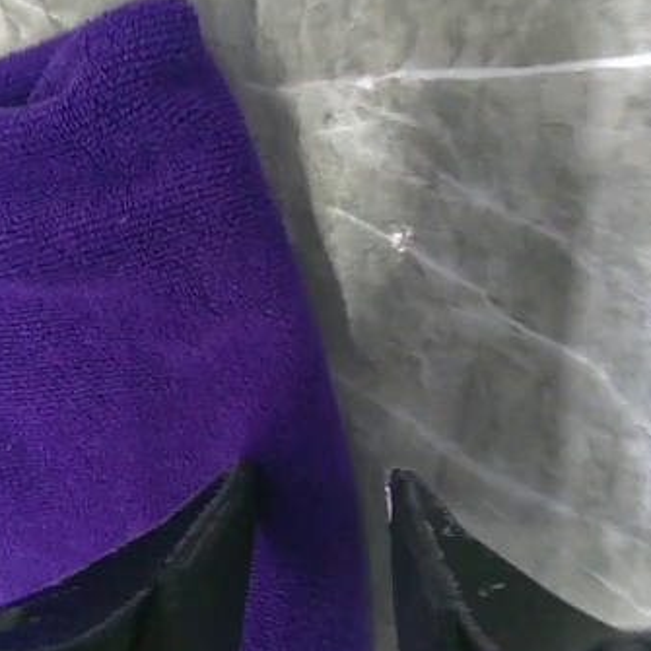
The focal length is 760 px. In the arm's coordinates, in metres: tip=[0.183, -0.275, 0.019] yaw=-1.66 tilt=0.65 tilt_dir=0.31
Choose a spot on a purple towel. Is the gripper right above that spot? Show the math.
Purple towel: pixel (57, 218)
Going straight down, the gripper lands at: (320, 483)
Gap right in the picture ≈ -0.051 m
Gap up in the picture ≈ 0.051 m
Picture right, in the arm's axes = (cos(yaw), sin(yaw)) = (cos(-1.66), sin(-1.66)) = (-0.089, -0.996)
Picture up, in the arm's axes = (-sin(yaw), cos(yaw)) = (0.996, -0.089)
Move = gap right × picture right + gap up × picture up = -0.051 × (-0.089, -0.996) + 0.051 × (0.996, -0.089) = (0.055, 0.046) m
Target = tip + move = (0.183, -0.275) + (0.055, 0.046) = (0.238, -0.229) m
Length of the move = √(0.055² + 0.046²) = 0.072 m
Lined up (within 0.02 m)? 0.072 ≥ 0.02, so no
